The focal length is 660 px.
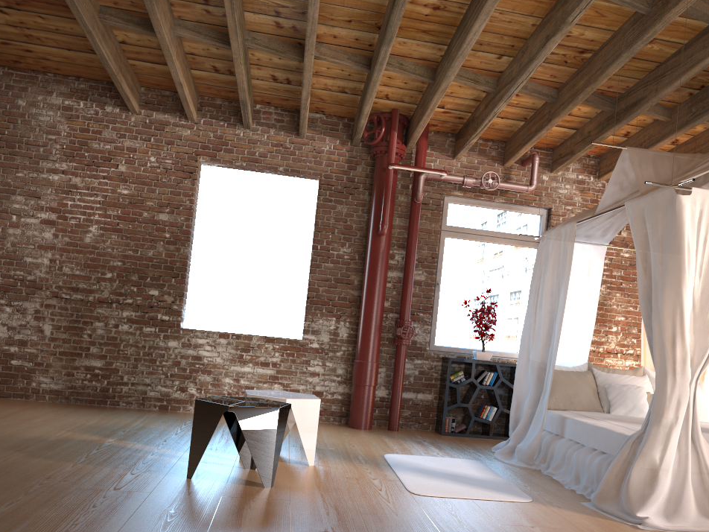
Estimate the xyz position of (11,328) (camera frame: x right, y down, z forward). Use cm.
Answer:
(-348, 64, 689)

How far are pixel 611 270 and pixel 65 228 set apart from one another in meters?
6.06

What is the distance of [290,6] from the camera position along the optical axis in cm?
535

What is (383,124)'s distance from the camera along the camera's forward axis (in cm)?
702

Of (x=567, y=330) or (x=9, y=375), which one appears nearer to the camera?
(x=567, y=330)

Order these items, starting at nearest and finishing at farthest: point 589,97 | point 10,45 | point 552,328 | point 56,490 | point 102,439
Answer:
point 56,490 → point 102,439 → point 552,328 → point 589,97 → point 10,45

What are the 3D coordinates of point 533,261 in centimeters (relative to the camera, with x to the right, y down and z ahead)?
(210, -6, 763)

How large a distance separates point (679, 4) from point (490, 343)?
13.6 ft

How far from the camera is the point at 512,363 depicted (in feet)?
23.9

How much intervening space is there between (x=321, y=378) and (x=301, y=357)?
313mm

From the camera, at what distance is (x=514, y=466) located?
5426 mm

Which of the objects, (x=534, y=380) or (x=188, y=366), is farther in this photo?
(x=188, y=366)

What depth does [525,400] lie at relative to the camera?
5.97 meters

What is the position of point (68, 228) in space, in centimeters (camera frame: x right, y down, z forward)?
(-295, -38, 705)

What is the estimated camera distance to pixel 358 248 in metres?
7.34

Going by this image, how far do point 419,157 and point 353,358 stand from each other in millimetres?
2308

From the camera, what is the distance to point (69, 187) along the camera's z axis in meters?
7.09

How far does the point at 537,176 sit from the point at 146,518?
5.55 meters

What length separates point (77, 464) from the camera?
163 inches

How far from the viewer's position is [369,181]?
7427 mm

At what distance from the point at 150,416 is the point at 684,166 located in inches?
206

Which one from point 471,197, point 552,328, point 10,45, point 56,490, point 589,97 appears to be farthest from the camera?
point 471,197

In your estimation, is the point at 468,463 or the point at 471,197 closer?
the point at 468,463
